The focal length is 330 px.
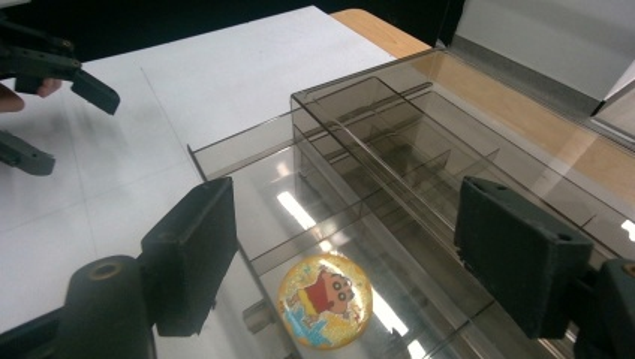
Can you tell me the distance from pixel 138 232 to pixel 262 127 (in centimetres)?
14.5

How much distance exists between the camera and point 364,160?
0.523 ft

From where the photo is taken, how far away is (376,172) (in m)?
0.157

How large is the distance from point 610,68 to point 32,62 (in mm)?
1765

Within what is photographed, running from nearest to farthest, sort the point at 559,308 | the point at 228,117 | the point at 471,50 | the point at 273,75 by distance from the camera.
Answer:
the point at 559,308, the point at 228,117, the point at 273,75, the point at 471,50

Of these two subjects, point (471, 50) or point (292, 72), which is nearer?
point (292, 72)

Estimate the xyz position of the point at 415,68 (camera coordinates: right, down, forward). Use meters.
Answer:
(0.072, -0.081, 0.236)

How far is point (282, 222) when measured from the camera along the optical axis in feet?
0.857

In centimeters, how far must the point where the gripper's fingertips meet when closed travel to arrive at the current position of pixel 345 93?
11.3

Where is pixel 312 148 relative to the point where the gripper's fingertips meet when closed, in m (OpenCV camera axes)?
(-0.012, -0.025, 0.084)

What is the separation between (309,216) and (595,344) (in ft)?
0.692

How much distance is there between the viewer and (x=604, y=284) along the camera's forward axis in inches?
2.39

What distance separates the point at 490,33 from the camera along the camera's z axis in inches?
60.76

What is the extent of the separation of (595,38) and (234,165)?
166.2 cm

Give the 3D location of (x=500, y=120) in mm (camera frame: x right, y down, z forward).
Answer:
(125, -40, 220)

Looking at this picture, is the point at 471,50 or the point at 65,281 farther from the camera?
the point at 471,50

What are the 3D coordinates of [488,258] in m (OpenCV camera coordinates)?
(0.046, 0.021, 0.087)

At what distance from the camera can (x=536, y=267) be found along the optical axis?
7.0 cm

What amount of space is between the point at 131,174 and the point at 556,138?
33.1cm

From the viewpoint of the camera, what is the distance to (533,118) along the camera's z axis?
20.3 cm

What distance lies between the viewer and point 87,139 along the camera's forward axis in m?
0.325

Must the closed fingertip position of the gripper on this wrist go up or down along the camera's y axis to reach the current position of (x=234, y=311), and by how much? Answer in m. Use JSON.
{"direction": "down", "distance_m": 0.081}

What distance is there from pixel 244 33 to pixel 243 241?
351mm

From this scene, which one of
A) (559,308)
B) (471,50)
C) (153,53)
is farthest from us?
(471,50)

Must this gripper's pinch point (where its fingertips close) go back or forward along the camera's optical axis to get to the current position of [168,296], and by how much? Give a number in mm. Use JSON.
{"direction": "back", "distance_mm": 45}

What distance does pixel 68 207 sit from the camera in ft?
0.889
